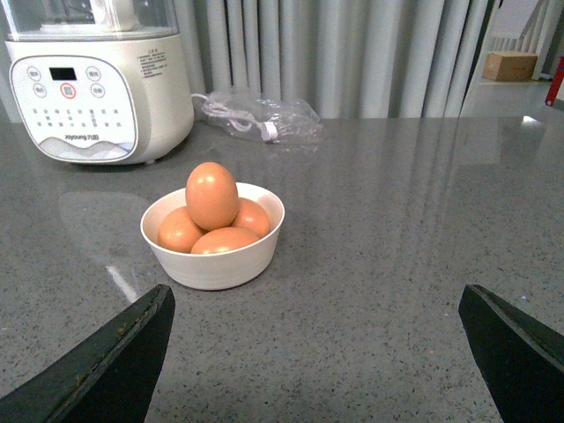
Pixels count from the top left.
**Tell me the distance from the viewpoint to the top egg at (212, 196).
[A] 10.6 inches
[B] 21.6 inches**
A

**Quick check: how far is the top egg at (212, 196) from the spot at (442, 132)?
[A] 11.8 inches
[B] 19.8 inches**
B

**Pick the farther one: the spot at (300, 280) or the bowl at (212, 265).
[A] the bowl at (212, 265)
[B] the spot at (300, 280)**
B

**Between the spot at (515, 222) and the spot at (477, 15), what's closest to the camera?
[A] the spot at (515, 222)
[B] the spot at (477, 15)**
A

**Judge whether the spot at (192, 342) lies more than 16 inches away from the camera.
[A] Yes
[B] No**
B

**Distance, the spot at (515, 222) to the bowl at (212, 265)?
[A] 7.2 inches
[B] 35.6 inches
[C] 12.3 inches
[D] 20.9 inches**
C

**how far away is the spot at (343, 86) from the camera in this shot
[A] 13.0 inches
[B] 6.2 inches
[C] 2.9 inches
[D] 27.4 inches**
D

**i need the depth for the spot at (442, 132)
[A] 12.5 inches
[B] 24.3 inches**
B

